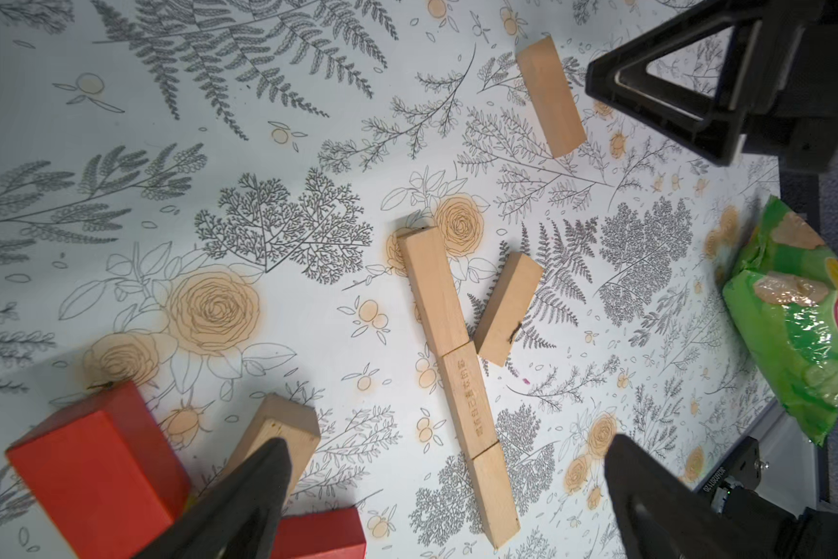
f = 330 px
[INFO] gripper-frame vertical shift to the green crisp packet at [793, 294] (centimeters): down by 8
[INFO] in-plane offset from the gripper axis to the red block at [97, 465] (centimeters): left by 13 and down by 3
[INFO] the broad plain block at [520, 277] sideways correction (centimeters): right by 6
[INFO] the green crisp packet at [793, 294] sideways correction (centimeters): right by 35
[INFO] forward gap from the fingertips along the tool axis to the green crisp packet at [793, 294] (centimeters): 22
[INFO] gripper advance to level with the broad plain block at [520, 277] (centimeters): 14
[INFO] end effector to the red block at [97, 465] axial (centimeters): 2
